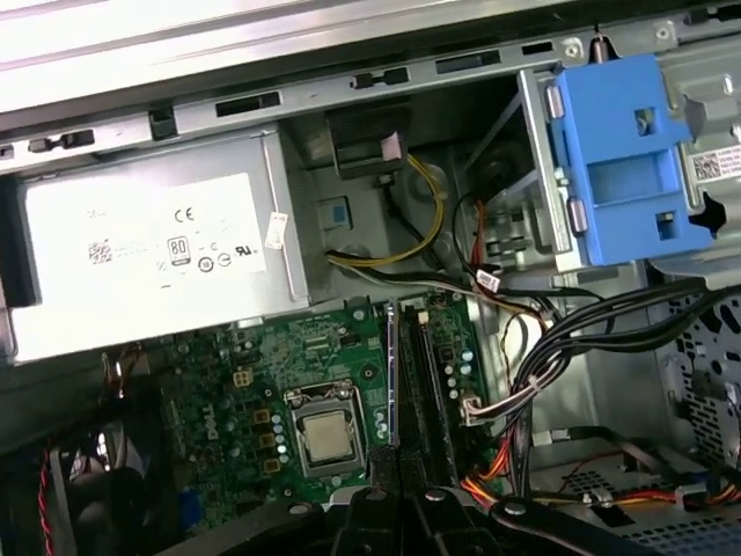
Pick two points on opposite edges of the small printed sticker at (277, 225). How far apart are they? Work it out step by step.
True size: about 1.5 cm
Endpoints: (273, 248), (280, 213)
Size in pixels = sqrt((280 - 273)^2 + (248 - 213)^2) = 36 px
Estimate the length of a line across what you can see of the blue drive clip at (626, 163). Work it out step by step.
True size: about 8.0 cm
Endpoints: (605, 63), (646, 258)
Size in pixels = sqrt((646 - 605)^2 + (258 - 63)^2) = 199 px
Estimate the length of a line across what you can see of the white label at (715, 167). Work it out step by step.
True size: about 1.3 cm
Endpoints: (713, 150), (718, 180)
Size in pixels = sqrt((718 - 713)^2 + (180 - 150)^2) = 30 px
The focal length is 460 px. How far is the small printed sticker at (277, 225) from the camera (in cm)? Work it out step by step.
Distance = focal length * true size / size in pixels = 460 * 1.5 / 36 = 19.2 cm
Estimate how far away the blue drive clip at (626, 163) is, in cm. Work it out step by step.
Distance = focal length * true size / size in pixels = 460 * 8.0 / 199 = 18.5 cm
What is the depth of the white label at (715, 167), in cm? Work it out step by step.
Distance = focal length * true size / size in pixels = 460 * 1.3 / 30 = 19.9 cm
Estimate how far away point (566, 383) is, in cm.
35.2
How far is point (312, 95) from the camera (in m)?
0.188
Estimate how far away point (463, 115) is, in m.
0.257
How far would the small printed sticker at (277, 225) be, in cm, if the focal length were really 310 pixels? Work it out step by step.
Distance = focal length * true size / size in pixels = 310 * 1.5 / 36 = 12.9 cm
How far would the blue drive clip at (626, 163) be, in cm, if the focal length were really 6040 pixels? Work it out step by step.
Distance = focal length * true size / size in pixels = 6040 * 8.0 / 199 = 242.8 cm
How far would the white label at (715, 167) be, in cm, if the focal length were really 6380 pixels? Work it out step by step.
Distance = focal length * true size / size in pixels = 6380 * 1.3 / 30 = 276.5 cm
